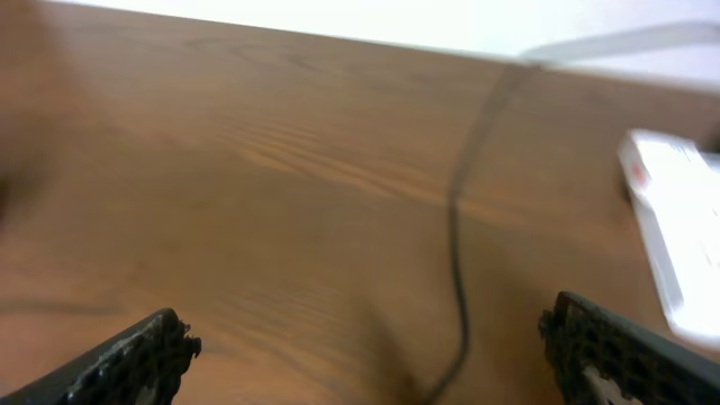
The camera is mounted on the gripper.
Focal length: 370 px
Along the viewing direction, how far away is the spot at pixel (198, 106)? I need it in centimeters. About 46.8 centimeters.
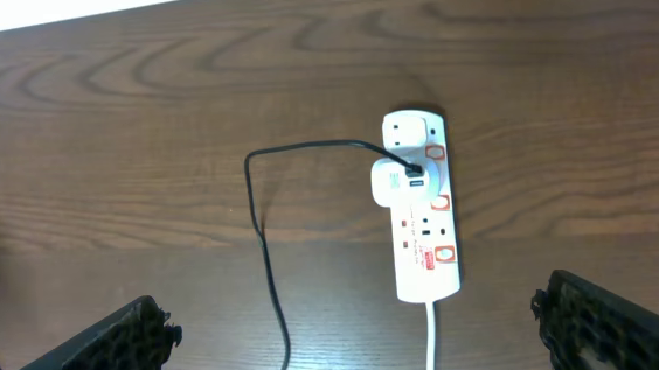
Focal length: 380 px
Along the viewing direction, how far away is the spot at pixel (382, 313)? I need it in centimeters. About 42.3 centimeters.
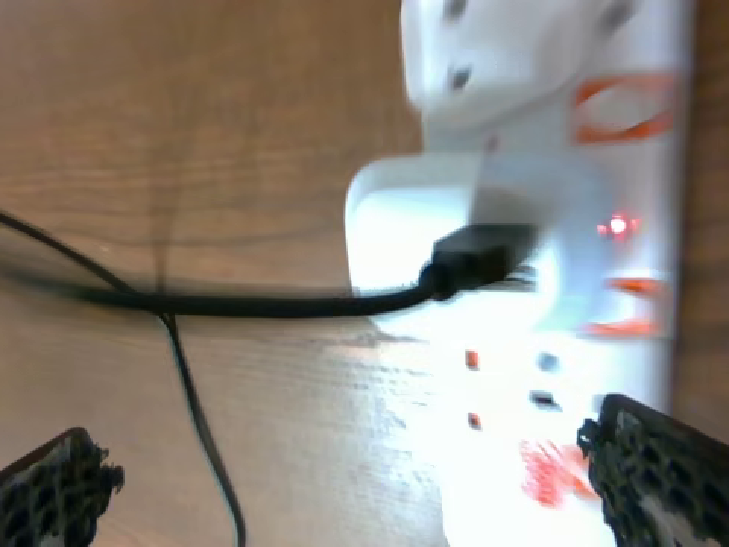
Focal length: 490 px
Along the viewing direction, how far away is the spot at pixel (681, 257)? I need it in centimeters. About 15.7 centimeters.
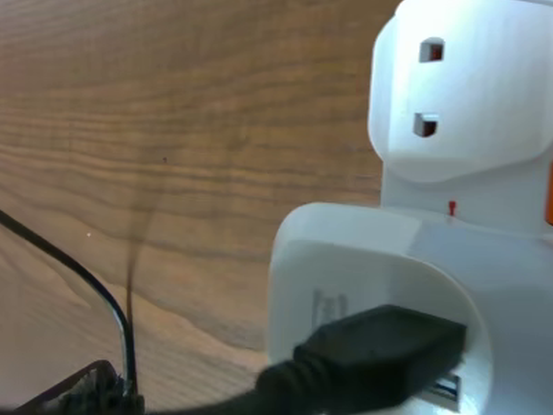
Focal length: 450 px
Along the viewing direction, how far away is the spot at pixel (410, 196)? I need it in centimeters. About 11.4 centimeters.
